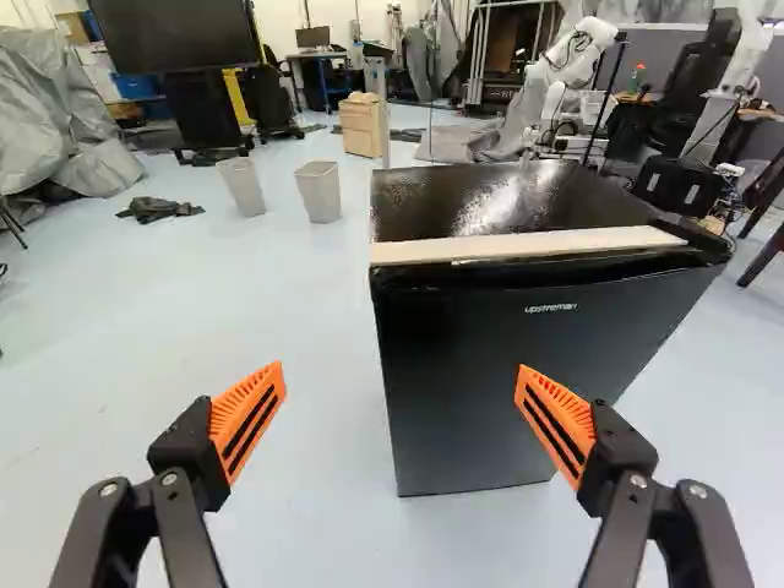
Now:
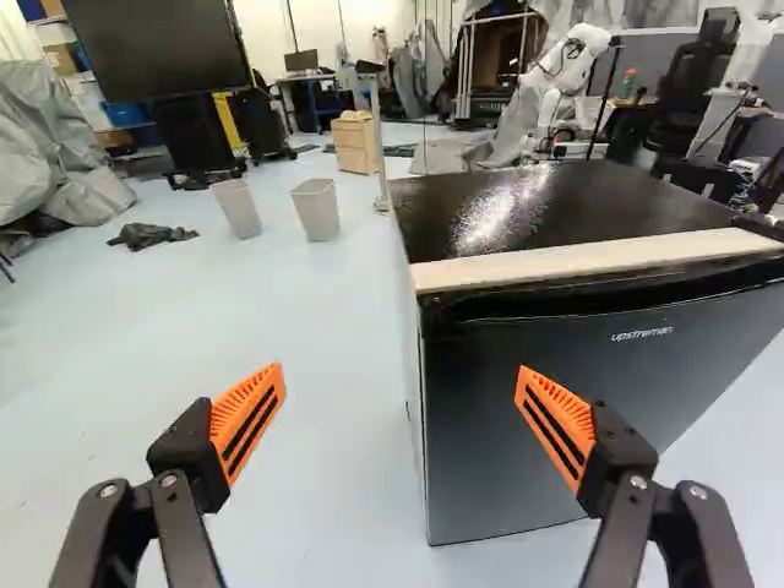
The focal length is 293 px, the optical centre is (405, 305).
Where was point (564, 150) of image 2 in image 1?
[564, 144]
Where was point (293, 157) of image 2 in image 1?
[300, 136]
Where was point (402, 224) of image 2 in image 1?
[377, 209]
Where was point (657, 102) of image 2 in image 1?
[660, 100]
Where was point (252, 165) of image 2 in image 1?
[259, 143]
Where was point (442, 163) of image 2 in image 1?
[447, 151]
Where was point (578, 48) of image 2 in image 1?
[586, 41]
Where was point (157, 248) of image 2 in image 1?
[164, 222]
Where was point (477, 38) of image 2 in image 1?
[492, 22]
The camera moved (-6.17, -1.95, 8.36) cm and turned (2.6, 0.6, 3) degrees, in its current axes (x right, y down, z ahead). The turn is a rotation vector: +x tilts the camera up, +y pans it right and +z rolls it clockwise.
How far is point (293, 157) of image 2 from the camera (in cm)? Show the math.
Match in image 1: (300, 136)
Lens distortion: small
Without the rotation = (300, 136) rotated by (-2.6, -0.6, -3) degrees = (291, 158)
Shift in x = 291 - 293 = -2 px, too small to triangulate
Depth by eye: about 456.2 cm
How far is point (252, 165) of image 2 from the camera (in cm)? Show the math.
Match in image 1: (259, 143)
Lens distortion: small
Without the rotation = (259, 143) rotated by (-2.6, -0.6, -3) degrees = (251, 167)
Shift in y = 167 - 165 = 2 px, too small to triangulate
Depth by eye: about 436.4 cm
